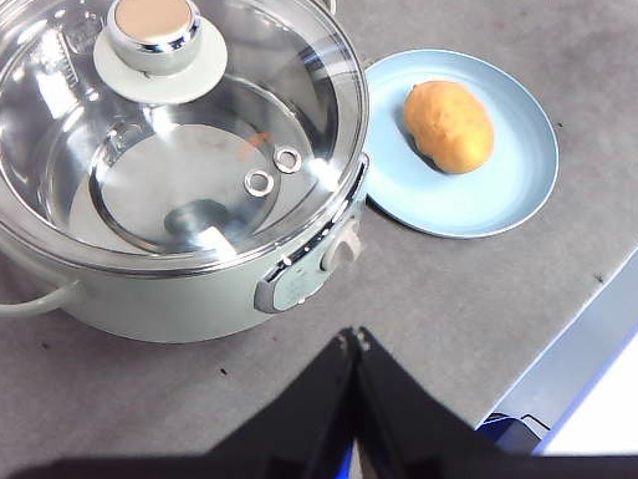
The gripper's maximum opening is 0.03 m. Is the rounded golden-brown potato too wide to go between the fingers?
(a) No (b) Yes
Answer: b
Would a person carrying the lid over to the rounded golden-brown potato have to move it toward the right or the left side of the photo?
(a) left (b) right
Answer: b
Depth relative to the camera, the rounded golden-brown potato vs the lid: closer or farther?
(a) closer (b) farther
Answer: b
